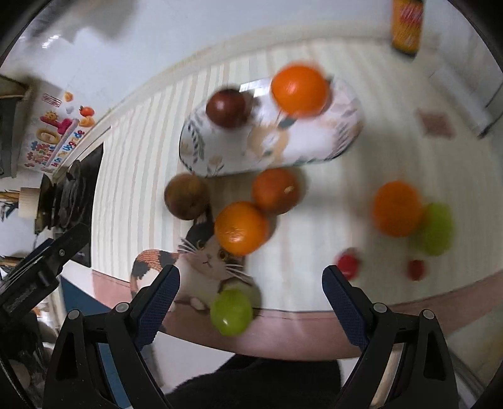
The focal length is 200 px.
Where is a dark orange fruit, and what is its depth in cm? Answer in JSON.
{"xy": [275, 190], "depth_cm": 20.2}
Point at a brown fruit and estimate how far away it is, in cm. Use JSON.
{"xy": [185, 196], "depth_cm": 24.0}
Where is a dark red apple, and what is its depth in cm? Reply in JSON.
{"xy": [226, 107], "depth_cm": 23.3}
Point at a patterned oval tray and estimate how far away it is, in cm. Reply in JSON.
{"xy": [314, 147], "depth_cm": 23.4}
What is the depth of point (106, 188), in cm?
42.1
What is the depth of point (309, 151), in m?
0.235
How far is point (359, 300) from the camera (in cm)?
7.2
